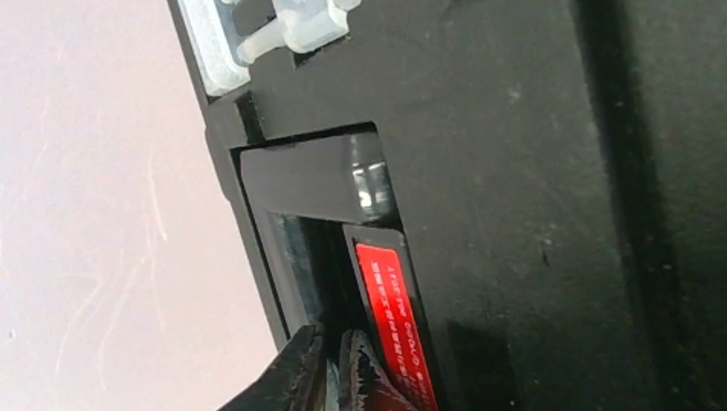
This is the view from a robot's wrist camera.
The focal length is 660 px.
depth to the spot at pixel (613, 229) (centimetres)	6.9
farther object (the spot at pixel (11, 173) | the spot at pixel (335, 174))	spot at pixel (11, 173)
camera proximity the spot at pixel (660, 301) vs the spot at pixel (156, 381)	spot at pixel (660, 301)
